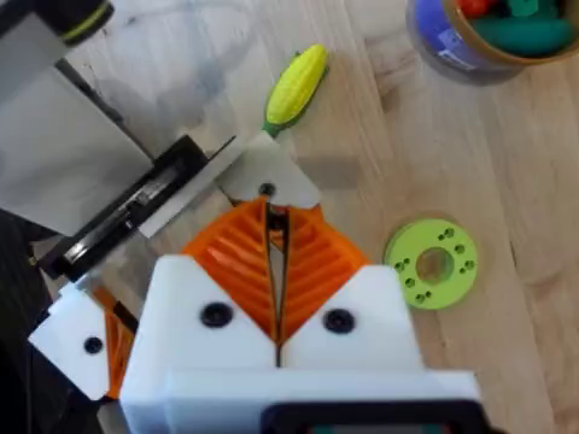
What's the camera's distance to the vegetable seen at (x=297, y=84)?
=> 39.0 cm
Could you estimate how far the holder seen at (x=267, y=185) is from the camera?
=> 25.2 cm
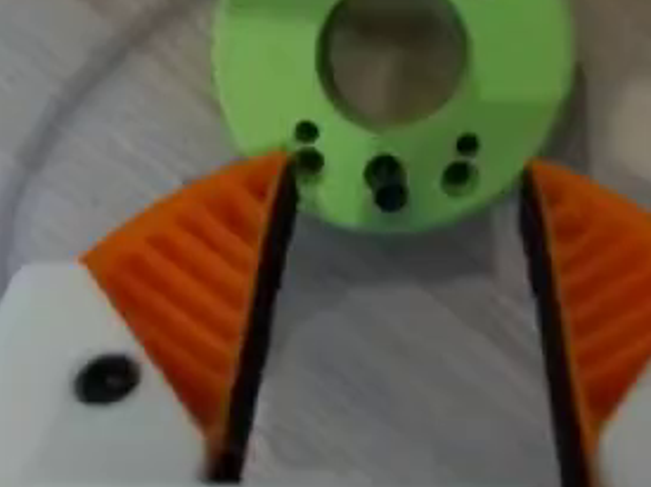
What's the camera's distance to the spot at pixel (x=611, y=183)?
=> 23.7 cm
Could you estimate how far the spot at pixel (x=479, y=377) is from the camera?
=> 25.3 cm
